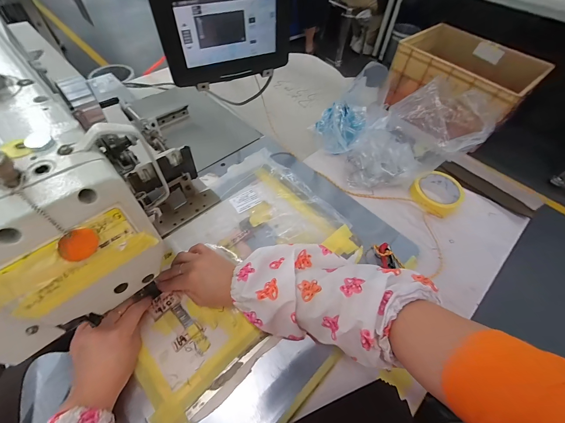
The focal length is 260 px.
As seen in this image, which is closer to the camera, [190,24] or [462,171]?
[190,24]

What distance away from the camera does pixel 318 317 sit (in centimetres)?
32.3

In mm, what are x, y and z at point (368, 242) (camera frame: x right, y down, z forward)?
(177, 63, 542)

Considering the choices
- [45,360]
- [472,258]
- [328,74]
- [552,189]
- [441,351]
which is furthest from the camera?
[552,189]

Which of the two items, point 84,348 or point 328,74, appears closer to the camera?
point 84,348

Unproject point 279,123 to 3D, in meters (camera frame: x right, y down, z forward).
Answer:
(-0.008, -0.214, 0.643)

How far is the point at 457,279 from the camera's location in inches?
17.76

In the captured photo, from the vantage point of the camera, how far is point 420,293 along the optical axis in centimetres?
29.8

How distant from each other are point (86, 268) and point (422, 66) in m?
2.327

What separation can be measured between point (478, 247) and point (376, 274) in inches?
11.81

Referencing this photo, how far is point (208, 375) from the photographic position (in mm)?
337

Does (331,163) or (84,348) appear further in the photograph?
(331,163)

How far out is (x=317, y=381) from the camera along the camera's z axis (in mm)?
344

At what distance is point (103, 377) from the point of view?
0.284 meters

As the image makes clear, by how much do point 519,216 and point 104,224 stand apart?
69.2 cm

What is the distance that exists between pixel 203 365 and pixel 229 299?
8.9 cm

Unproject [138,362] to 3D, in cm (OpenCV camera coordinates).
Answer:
(-18.5, 19.4, 33.9)

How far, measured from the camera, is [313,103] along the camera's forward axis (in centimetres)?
70.9

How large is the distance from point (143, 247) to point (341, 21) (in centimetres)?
275.4

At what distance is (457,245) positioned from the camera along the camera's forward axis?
48.0cm

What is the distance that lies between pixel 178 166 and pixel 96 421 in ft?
1.099

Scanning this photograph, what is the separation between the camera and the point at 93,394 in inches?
10.96

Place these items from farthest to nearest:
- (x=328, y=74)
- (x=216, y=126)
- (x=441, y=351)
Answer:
(x=328, y=74) → (x=216, y=126) → (x=441, y=351)
